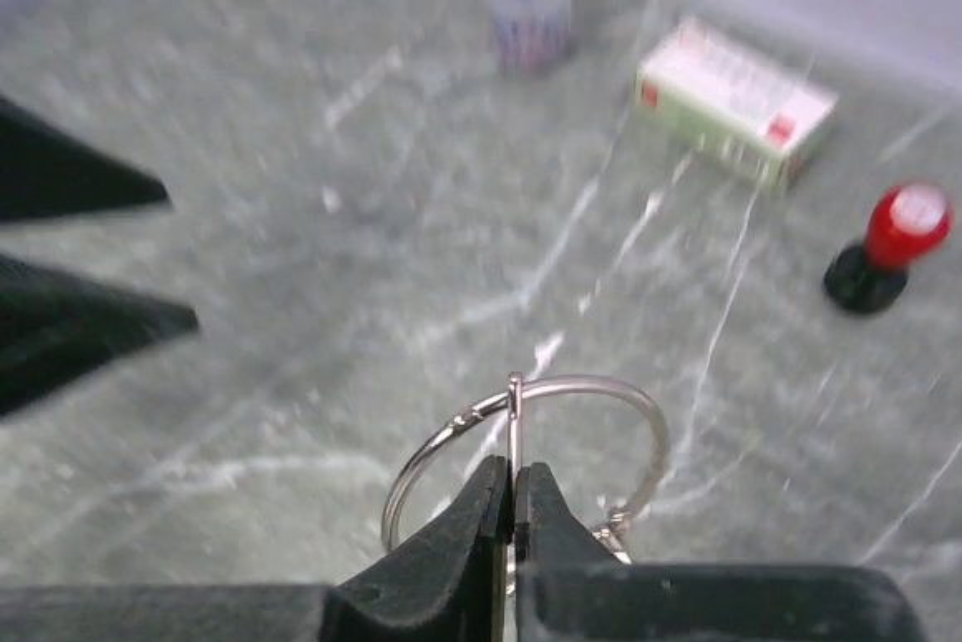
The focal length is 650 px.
From the image, estimate how long the pale green box really is. No need to be exact.
0.12m

Is the pale green box more than 0.14m wide, edge to edge? Yes or no?
No

